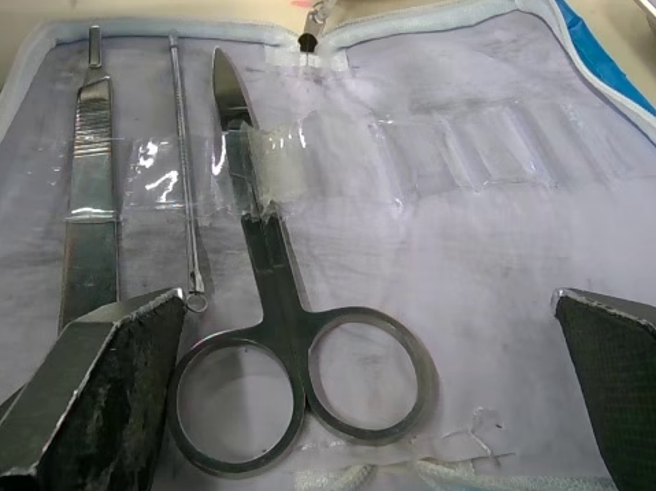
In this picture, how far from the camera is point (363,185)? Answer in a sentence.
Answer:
As far as I can tell, point (363,185) is 0.124 m from the camera.
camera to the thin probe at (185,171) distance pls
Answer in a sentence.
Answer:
From the lens, the thin probe at (185,171) is about 0.124 m away.
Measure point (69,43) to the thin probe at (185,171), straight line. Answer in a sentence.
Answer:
A straight line from point (69,43) to the thin probe at (185,171) would be 0.071 m long.
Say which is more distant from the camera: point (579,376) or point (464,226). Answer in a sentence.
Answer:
As for point (579,376) and point (464,226), the farther away is point (464,226).
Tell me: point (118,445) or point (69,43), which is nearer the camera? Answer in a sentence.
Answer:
Point (118,445) and point (69,43) differ in depth, and the closer of them is point (118,445).
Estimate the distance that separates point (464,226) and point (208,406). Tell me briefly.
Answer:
Straight-line distance, point (464,226) to point (208,406): 0.065 m.
